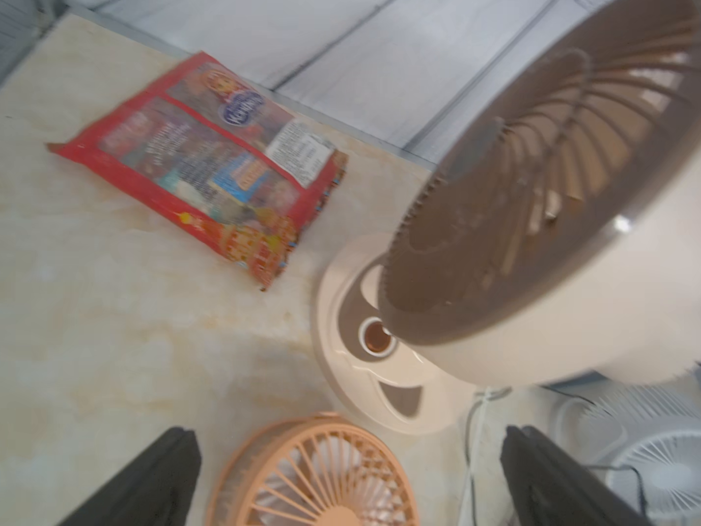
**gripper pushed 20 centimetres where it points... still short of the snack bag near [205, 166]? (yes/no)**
Yes.

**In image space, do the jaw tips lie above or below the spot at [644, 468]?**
Above.

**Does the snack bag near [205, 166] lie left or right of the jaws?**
left

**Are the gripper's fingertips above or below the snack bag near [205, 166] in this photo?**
Below.

